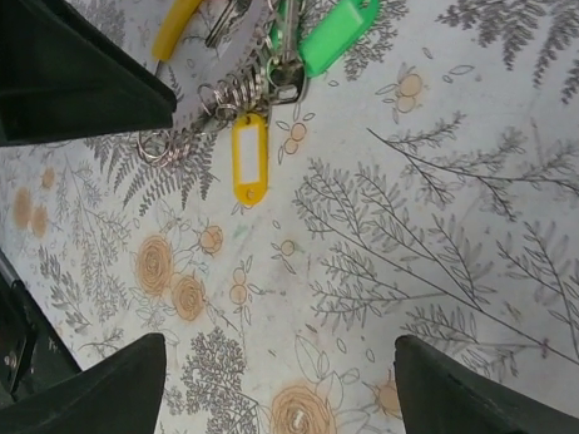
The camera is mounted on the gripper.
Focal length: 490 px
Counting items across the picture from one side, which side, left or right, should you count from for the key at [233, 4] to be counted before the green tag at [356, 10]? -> left
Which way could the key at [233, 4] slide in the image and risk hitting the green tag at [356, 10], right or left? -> right
